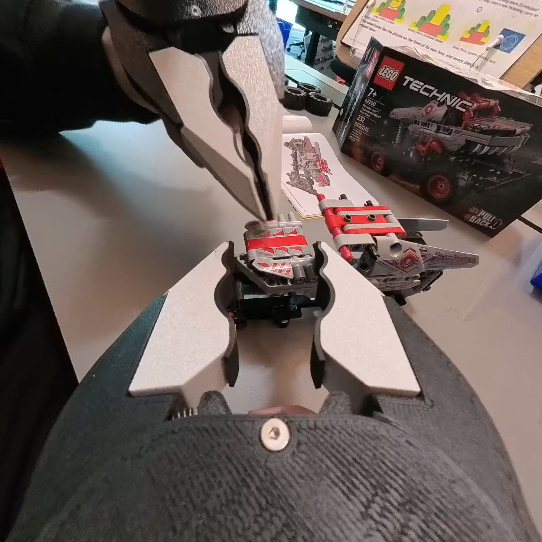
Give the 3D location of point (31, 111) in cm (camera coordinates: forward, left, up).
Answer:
(23.2, 22.6, 15.3)

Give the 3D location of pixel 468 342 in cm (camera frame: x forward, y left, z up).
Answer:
(21.9, -18.0, -6.4)

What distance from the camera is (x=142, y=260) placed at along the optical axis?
206 mm

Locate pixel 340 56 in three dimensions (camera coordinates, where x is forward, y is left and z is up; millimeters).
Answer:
(468, -139, 427)

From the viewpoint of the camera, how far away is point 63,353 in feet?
0.614

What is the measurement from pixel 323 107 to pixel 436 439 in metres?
0.573

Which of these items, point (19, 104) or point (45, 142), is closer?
point (19, 104)

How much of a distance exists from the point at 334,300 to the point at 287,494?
0.058m

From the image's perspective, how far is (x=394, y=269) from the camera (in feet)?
0.487

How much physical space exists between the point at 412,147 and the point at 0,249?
0.464 m

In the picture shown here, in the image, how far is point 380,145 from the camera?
364 mm

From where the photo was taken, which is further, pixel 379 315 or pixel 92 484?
pixel 379 315

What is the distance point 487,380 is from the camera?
0.656 feet

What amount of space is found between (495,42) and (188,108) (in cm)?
47.0

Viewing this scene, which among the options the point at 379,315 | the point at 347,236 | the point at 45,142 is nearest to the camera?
the point at 379,315

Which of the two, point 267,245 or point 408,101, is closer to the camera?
point 267,245

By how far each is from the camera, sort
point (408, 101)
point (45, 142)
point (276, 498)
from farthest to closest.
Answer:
1. point (408, 101)
2. point (45, 142)
3. point (276, 498)

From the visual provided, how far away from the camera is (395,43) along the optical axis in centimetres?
40.4

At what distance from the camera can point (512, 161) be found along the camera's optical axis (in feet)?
0.920

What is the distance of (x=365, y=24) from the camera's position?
0.432 m

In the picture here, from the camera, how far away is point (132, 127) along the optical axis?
0.327 m

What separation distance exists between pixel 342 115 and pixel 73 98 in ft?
1.277

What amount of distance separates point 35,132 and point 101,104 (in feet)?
0.407
